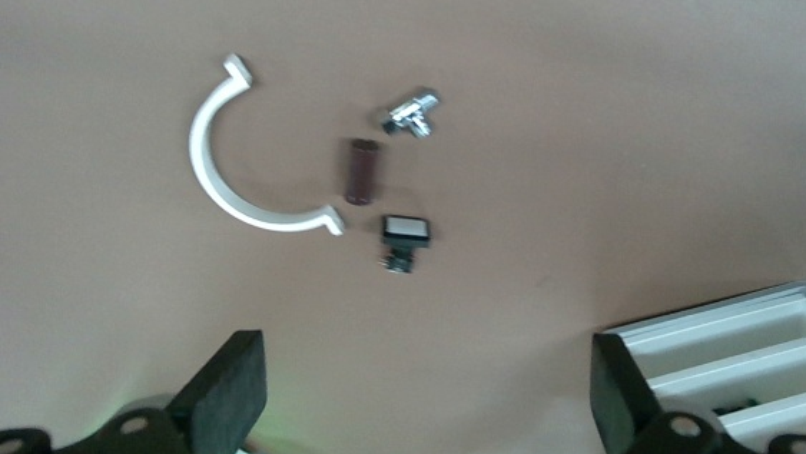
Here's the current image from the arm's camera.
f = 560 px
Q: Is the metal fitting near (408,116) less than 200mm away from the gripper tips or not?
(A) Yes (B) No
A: B
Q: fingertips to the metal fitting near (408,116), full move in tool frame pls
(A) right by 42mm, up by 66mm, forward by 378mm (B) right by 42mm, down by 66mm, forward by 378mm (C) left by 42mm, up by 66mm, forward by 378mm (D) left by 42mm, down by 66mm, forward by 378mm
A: C
